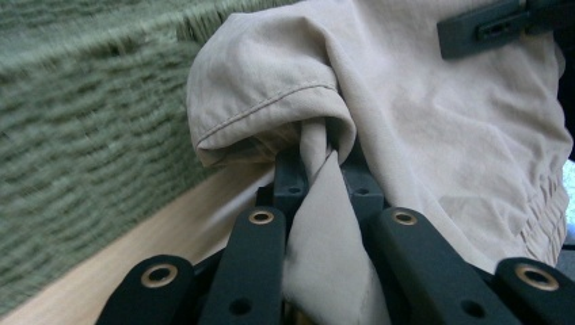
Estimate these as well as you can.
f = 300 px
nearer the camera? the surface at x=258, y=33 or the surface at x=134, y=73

The surface at x=258, y=33

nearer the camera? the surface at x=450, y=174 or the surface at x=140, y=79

The surface at x=140, y=79

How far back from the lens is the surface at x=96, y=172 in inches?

5.7 inches

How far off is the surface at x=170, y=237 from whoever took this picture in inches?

7.5 inches

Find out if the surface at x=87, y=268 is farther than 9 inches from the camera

No

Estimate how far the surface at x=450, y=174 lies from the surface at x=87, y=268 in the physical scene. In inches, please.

8.5 inches

